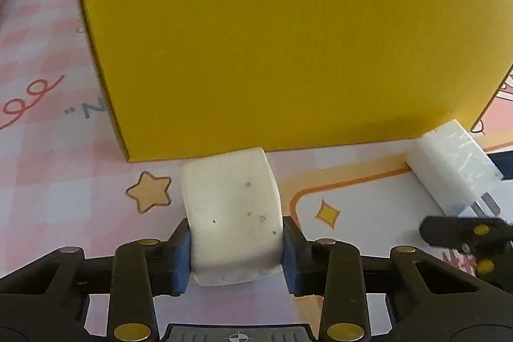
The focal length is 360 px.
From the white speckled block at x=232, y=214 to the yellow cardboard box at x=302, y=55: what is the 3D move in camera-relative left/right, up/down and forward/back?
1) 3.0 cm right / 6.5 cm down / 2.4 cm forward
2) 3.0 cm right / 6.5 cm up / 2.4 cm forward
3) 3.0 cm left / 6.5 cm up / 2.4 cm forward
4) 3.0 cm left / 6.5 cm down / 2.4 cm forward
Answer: 2)
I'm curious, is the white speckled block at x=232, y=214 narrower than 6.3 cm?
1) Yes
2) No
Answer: 1)
